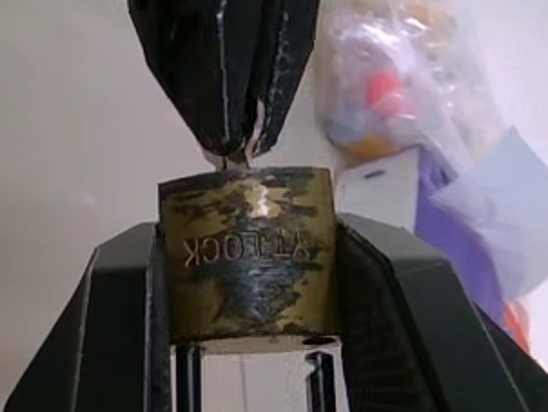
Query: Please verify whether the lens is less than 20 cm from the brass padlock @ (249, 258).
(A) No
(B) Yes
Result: B
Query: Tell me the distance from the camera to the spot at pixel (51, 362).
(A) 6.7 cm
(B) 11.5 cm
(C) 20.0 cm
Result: A
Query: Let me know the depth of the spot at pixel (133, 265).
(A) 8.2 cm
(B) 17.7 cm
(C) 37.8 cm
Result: A
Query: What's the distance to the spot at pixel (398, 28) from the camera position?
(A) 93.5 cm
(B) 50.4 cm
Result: B
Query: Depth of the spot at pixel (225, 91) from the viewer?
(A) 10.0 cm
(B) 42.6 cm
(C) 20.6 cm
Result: A
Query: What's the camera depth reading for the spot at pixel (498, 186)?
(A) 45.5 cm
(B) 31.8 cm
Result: A
